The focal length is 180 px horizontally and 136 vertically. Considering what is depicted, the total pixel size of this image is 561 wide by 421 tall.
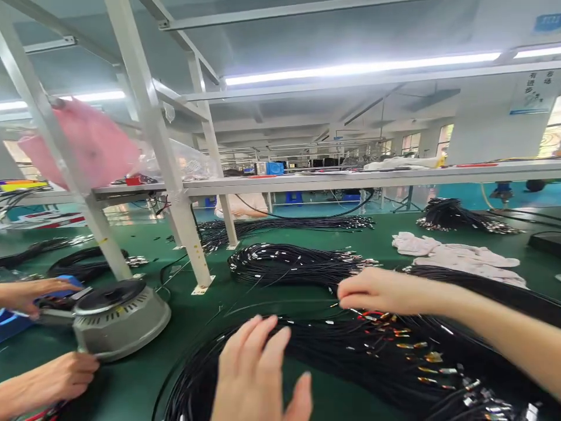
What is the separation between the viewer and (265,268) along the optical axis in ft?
1.920

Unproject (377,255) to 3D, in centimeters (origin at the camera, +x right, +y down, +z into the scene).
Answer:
(36.9, 22.7, 70.3)

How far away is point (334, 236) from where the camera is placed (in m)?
0.917

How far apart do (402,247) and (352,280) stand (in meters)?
0.633

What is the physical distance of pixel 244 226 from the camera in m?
1.080

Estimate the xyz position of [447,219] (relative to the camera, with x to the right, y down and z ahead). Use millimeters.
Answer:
(881, 62, 972)

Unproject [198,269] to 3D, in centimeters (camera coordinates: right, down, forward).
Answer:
(-25.3, 24.3, 56.8)

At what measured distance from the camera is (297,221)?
1.100m

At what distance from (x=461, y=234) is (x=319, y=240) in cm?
66.5

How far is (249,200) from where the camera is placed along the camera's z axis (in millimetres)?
1476

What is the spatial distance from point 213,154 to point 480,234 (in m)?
1.289

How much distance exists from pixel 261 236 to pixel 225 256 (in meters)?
0.236

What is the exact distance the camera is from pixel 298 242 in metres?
0.840

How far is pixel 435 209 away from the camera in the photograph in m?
1.058

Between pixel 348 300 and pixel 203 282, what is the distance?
19.96 inches

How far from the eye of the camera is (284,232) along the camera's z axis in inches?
38.87

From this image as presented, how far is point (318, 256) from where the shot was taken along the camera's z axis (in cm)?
69.1
